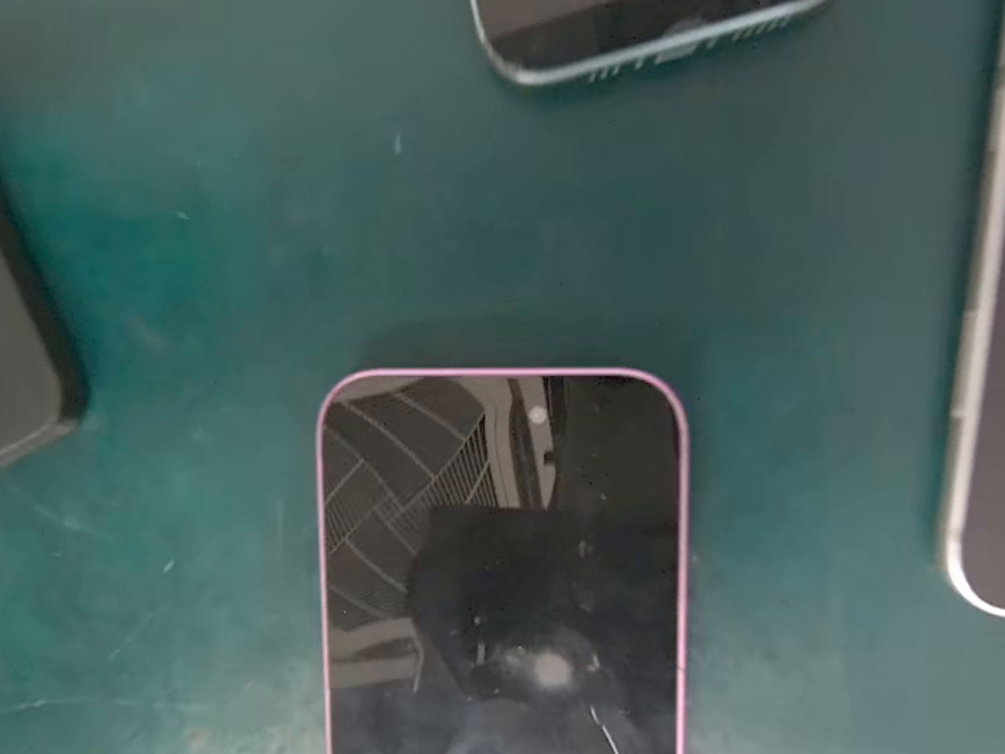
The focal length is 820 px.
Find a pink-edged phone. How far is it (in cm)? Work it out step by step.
Position in the image: (501, 486)
Edge pixels: (328, 749), (681, 749)
Size in pixels = 681 - 328 = 353 px
True size ≈ 7.2 cm
Distance = focal length * true size / size in pixels = 820 * 7.2 / 353 = 16.7 cm
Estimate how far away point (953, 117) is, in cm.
15.5
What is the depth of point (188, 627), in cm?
17.5
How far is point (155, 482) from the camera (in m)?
0.172
